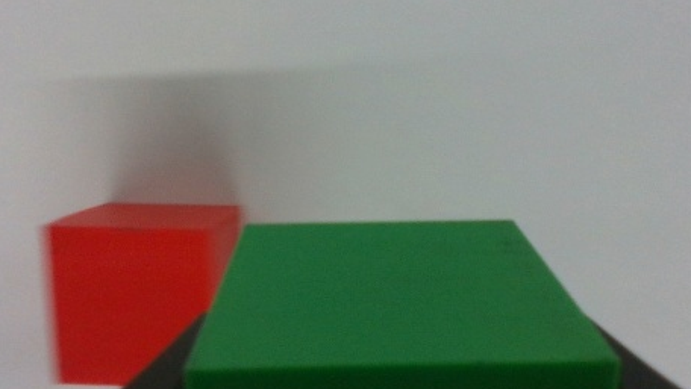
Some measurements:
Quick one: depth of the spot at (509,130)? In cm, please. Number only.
24.6
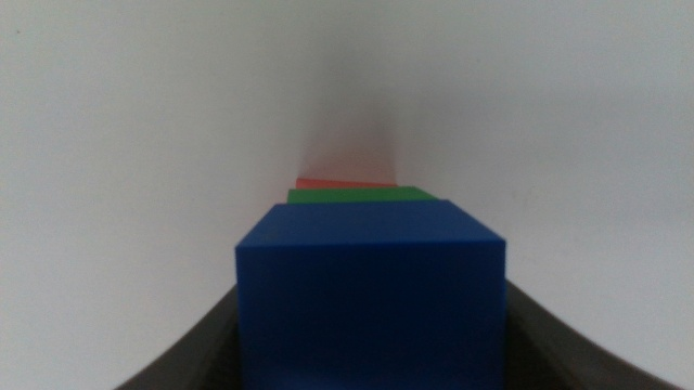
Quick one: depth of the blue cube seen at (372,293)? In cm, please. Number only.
9.7
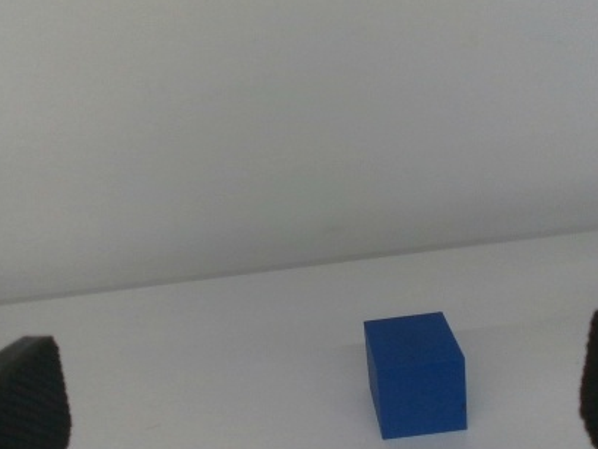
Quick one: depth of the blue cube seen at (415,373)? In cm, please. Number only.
37.1
